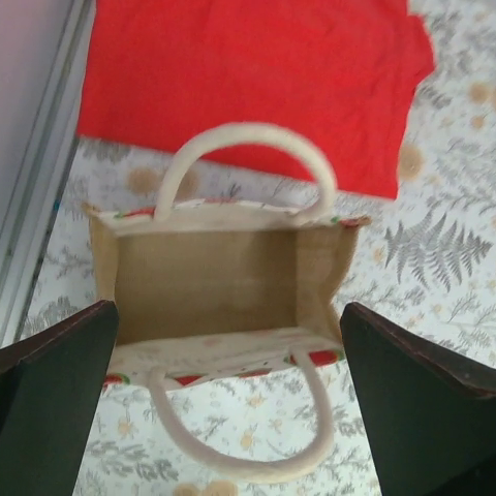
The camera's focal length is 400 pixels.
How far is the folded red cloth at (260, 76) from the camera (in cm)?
44.6
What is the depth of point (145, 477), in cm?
43.7
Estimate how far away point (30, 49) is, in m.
0.361
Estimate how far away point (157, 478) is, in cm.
44.0
